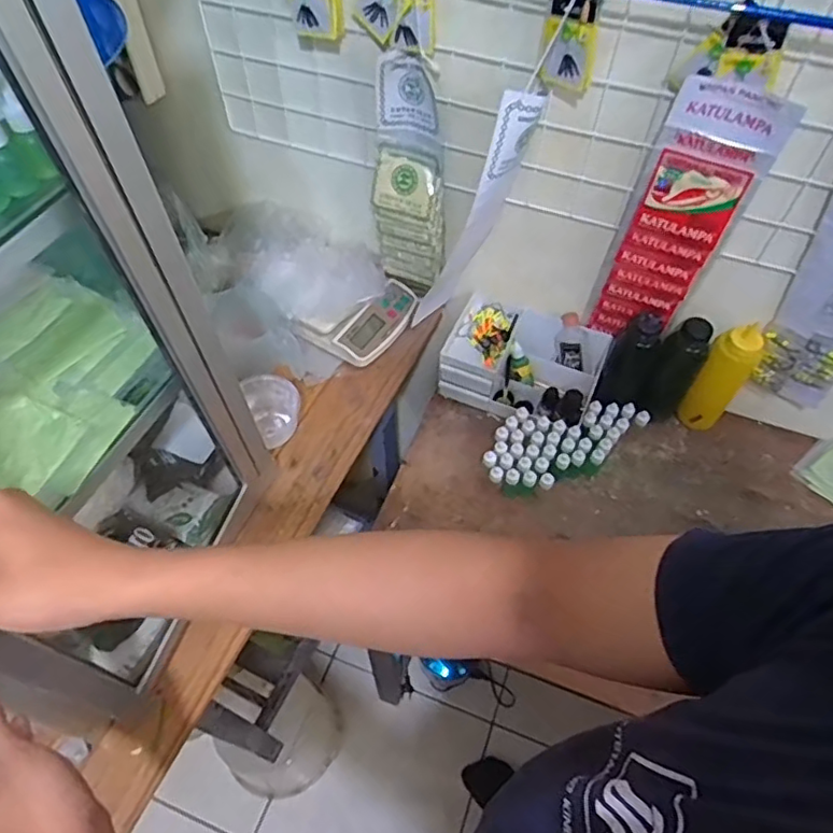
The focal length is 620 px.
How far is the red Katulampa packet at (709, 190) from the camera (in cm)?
75.0
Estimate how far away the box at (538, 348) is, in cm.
95.2
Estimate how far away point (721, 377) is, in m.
0.86
